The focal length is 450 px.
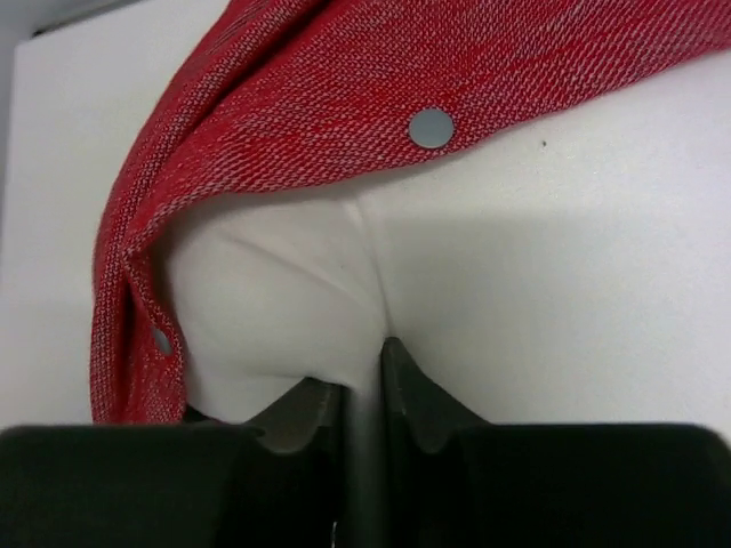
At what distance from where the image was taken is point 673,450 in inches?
1.31

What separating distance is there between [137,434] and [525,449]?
0.030m

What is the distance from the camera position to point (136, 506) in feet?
0.102

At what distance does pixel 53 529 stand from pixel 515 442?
0.107 feet

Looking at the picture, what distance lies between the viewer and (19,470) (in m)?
0.033

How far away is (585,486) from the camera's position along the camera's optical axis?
3.2 centimetres

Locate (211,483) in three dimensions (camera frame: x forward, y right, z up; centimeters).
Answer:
(3.3, -1.1, -1.5)

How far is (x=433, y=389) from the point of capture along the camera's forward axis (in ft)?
0.321

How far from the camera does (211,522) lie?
31 millimetres

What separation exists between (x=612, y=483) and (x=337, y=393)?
7.2 cm

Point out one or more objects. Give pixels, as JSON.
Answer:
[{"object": "red pillowcase", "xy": [377, 80]}, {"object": "pillow", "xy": [287, 297]}]

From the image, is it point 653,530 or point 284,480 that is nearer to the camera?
point 653,530

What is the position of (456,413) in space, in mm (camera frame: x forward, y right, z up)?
(84, 16, -26)

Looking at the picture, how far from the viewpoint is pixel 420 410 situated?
86 mm

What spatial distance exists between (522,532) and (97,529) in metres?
0.028

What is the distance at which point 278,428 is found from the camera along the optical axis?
0.251 feet
